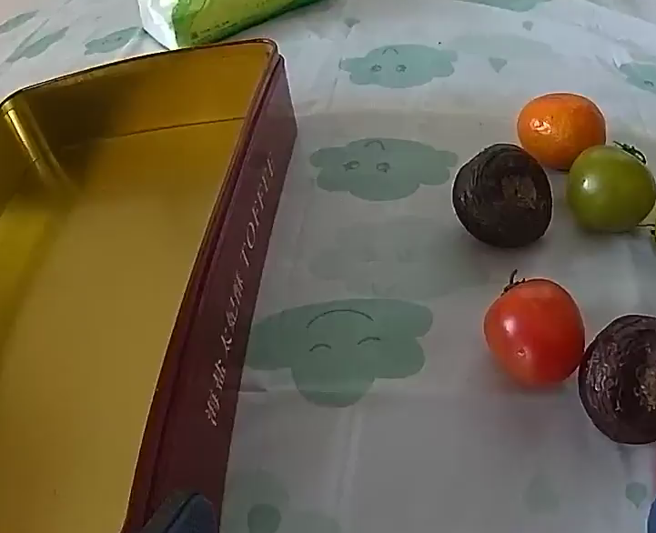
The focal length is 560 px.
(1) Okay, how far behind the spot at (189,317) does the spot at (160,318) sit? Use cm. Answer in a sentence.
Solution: I'd say 6.6 cm.
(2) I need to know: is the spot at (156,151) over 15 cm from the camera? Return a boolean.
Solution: true
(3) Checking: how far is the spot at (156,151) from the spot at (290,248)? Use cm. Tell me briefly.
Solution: Best guess: 11.7 cm.
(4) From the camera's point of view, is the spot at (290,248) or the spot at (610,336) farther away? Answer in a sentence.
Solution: The spot at (290,248) is deeper.
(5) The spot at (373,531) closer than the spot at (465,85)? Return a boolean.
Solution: true
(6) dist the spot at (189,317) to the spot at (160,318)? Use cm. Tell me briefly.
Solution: About 7.3 cm.
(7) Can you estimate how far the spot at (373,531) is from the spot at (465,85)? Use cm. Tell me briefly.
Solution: About 23.8 cm.
